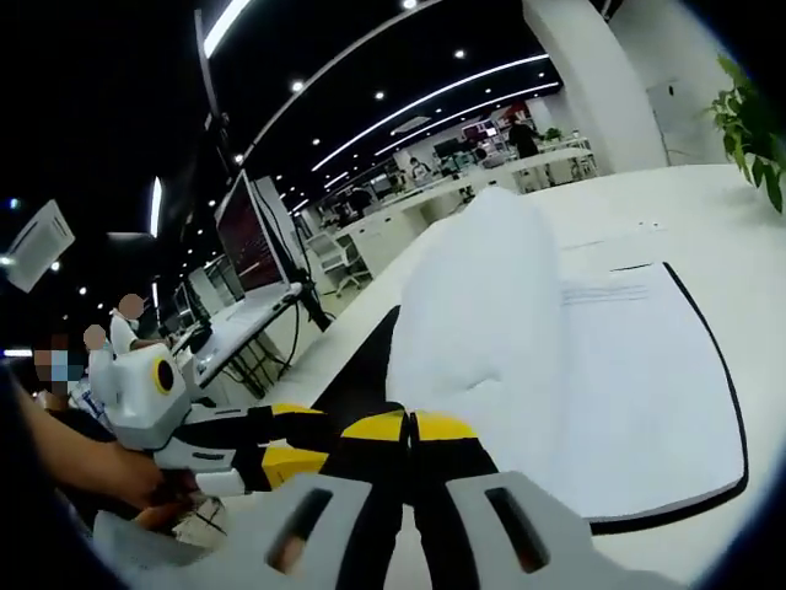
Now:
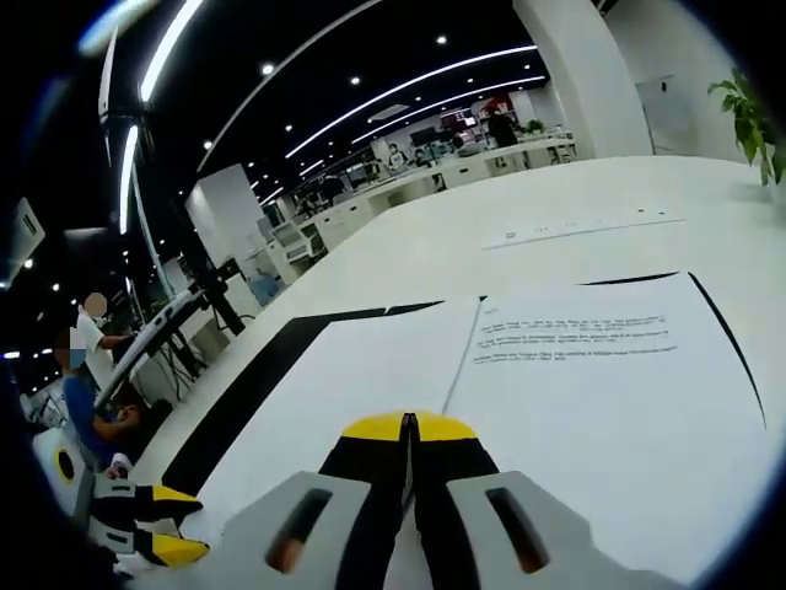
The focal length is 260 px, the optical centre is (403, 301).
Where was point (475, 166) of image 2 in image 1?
[502, 178]
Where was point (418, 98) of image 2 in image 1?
[438, 110]
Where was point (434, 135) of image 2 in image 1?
[456, 146]
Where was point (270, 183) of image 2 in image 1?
[296, 195]
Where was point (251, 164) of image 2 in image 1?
[279, 176]
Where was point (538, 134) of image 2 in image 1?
[557, 142]
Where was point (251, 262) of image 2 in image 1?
hidden
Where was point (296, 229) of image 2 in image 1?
[331, 239]
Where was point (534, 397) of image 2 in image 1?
[582, 322]
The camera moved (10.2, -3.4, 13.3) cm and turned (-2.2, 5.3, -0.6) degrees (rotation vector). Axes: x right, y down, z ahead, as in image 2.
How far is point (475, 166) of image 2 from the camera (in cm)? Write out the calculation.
In image 1: (502, 178)
Lens distortion: too large to triangulate
Depth by eye ≈ 183.9 cm
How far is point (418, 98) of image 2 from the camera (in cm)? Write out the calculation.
In image 1: (438, 110)
Lens distortion: too large to triangulate
Depth by eye ≈ 467.8 cm
